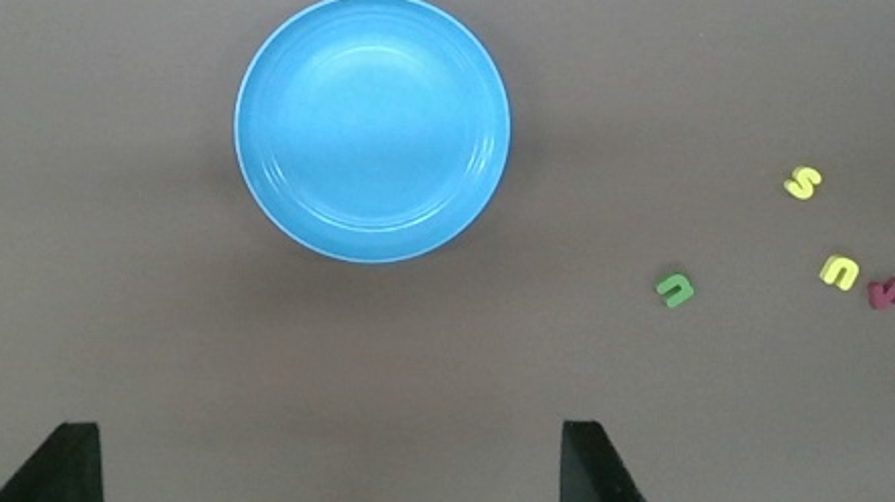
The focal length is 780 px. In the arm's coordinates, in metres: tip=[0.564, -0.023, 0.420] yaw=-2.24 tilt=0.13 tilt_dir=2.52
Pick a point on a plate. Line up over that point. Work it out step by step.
Plate: at (373, 128)
Spot straight below the gripper: (365, 103)
Gap right in the picture ≈ 0.006 m
Gap up in the picture ≈ -0.018 m
Picture right, in the arm's axes = (cos(yaw), sin(yaw)) = (cos(-2.24), sin(-2.24)) = (-0.620, -0.784)
Picture up, in the arm's axes = (-sin(yaw), cos(yaw)) = (0.784, -0.620)
Move = gap right * picture right + gap up * picture up = 0.006 * (-0.620, -0.784) + (-0.018) * (0.784, -0.620) = (-0.018, 0.006) m
New position = tip + move = (0.564, -0.023) + (-0.018, 0.006) = (0.546, -0.017) m
Distance to move = sqrt((-0.018)^2 + 0.006^2) = 0.019 m
Lined up before the move (within 0.02 m)? 0.019 < 0.02, so yes
